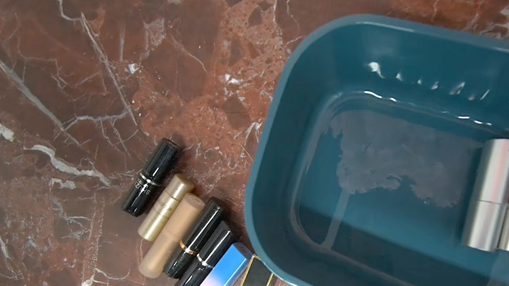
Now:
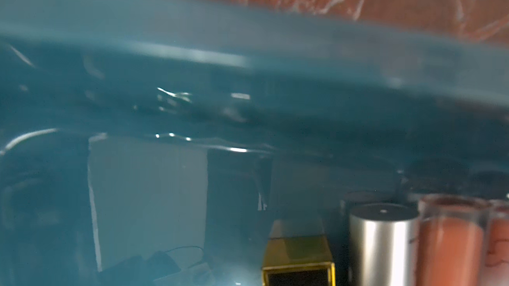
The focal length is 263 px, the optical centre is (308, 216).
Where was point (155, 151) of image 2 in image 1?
[396, 105]
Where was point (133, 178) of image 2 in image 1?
[383, 115]
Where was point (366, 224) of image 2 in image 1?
[493, 141]
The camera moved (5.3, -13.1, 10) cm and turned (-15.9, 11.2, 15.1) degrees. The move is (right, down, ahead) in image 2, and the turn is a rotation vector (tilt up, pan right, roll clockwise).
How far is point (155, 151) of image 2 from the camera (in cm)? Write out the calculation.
Match in image 1: (396, 105)
Lens distortion: small, but non-square pixels can throw off triangulation
Depth ≈ 9.0 cm
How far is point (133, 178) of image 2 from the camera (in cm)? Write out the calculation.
Match in image 1: (383, 115)
Lens distortion: small, but non-square pixels can throw off triangulation
Depth ≈ 9.3 cm
